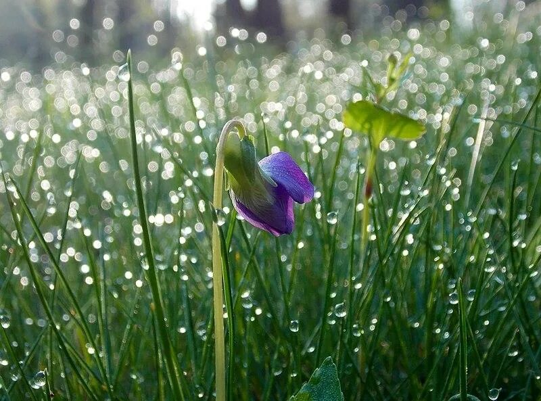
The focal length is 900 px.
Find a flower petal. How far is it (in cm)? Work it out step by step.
Location: (269, 212)
Endpoints: (232, 205), (294, 217)
Apparent span = sqrt((294 - 232)**2 + (217 - 205)**2) = 63 px
Actual span ~ 1.3 cm
Distance from the camera = focal length * actual span / apparent span = 900 * 1.3 / 63 = 18.6 cm
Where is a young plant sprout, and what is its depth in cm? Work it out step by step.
Location: (380, 128)
Endpoints: (362, 253), (392, 55)
Apparent span = sqrt((392 - 362)**2 + (253 - 55)**2) = 200 px
Actual span ~ 5.3 cm
Distance from the camera = focal length * actual span / apparent span = 900 * 5.3 / 200 = 23.9 cm
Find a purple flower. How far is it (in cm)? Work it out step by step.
Location: (264, 186)
Endpoints: (228, 137), (294, 224)
Apparent span = sqrt((294 - 228)**2 + (224 - 137)**2) = 109 px
Actual span ~ 2.3 cm
Distance from the camera = focal length * actual span / apparent span = 900 * 2.3 / 109 = 19.0 cm
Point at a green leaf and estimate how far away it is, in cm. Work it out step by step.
Location: (381, 122)
Endpoints: (343, 113), (423, 133)
Apparent span = sqrt((423 - 343)**2 + (133 - 113)**2) = 82 px
Actual span ~ 2.1 cm
Distance from the camera = focal length * actual span / apparent span = 900 * 2.1 / 82 = 23.0 cm
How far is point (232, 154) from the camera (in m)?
0.183
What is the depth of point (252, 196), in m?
0.185
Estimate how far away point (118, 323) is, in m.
0.255
